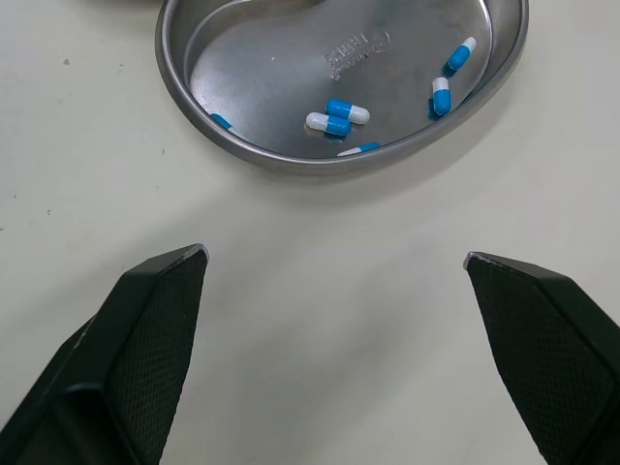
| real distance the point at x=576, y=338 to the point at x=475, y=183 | 133 mm |
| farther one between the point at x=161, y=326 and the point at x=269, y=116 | The point at x=269, y=116 |
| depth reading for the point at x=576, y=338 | 61 mm |
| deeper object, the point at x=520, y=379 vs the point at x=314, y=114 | The point at x=314, y=114 |
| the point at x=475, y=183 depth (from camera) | 182 mm |
